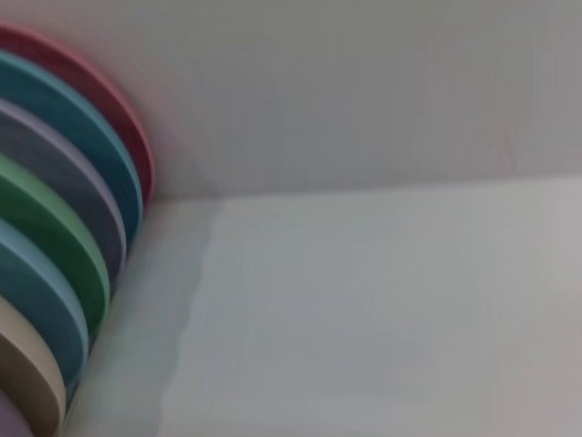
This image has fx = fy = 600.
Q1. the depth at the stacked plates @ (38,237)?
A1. 12.6 inches

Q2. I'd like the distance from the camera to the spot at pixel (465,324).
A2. 13.3 inches

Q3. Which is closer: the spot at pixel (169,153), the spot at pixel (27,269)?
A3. the spot at pixel (27,269)

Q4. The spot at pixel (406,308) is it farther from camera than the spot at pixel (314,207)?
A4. nope

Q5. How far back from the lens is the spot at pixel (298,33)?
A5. 14.2 inches

